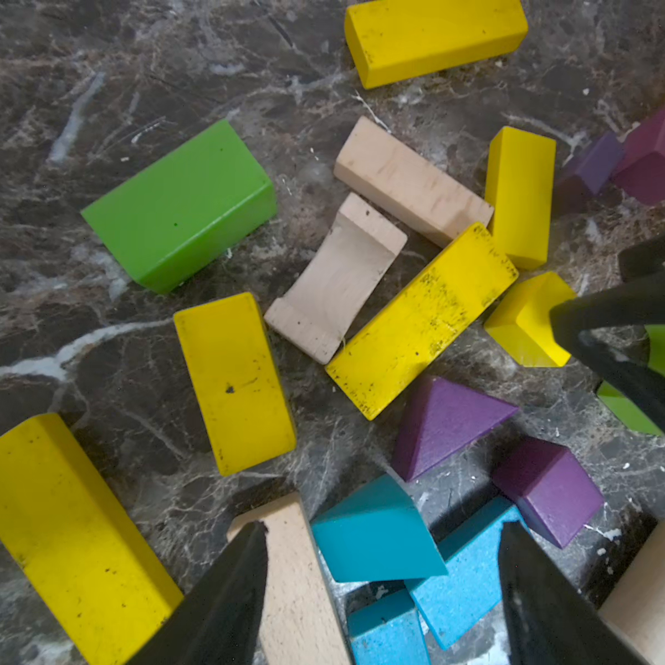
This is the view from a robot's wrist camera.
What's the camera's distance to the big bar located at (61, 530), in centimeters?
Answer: 13.2 cm.
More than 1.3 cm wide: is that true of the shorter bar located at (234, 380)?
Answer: Yes.
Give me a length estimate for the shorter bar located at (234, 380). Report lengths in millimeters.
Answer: 58 mm.
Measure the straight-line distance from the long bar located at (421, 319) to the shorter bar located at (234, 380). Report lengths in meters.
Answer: 0.077 m.
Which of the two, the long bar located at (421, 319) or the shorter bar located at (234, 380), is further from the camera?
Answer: The long bar.
